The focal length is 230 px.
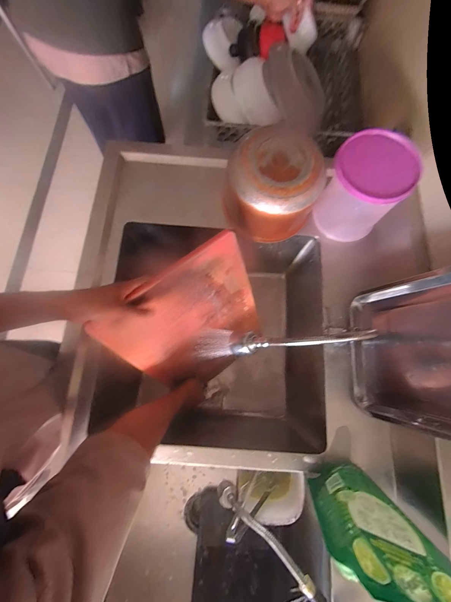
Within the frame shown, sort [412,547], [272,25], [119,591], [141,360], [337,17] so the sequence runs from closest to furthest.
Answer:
[412,547]
[141,360]
[119,591]
[272,25]
[337,17]

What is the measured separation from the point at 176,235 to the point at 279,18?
751 millimetres

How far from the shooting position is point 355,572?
0.280 m

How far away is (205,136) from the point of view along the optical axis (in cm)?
70.0

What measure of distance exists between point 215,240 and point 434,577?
1.877 feet

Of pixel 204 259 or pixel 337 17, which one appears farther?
pixel 337 17

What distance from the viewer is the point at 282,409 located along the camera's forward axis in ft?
2.410

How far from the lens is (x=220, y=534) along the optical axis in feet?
2.196

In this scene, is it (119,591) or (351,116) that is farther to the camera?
(351,116)

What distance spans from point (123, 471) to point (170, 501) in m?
0.547

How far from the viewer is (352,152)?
1.485 feet

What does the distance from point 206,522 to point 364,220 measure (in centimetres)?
92.5

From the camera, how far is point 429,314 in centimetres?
47.5

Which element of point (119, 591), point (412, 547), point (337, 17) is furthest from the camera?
point (337, 17)

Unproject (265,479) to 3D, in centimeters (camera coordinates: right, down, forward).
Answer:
(11.3, 50.3, 66.3)

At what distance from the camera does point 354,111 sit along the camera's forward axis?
2.620 ft

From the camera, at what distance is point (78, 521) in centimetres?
23.4

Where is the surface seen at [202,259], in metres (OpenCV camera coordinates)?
(-0.045, -0.080, 0.454)

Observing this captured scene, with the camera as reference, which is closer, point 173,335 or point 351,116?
point 173,335

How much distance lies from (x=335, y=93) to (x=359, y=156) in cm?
51.5

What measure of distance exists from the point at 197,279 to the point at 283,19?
0.851 metres

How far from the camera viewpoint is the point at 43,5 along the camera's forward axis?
689 millimetres

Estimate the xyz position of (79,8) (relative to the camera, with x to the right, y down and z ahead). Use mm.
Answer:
(-426, -854, 685)
